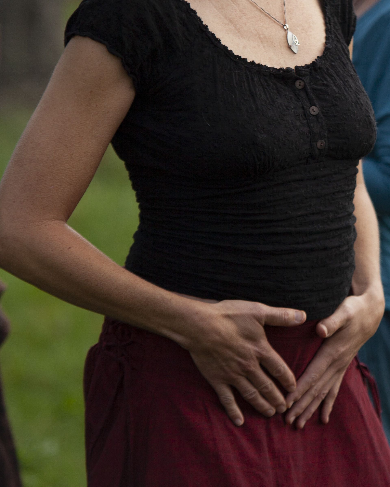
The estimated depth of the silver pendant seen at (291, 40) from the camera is 1248 mm.
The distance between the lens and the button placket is 1190 mm.
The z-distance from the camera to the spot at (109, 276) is 1159 mm.
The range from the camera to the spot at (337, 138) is 1208 mm.
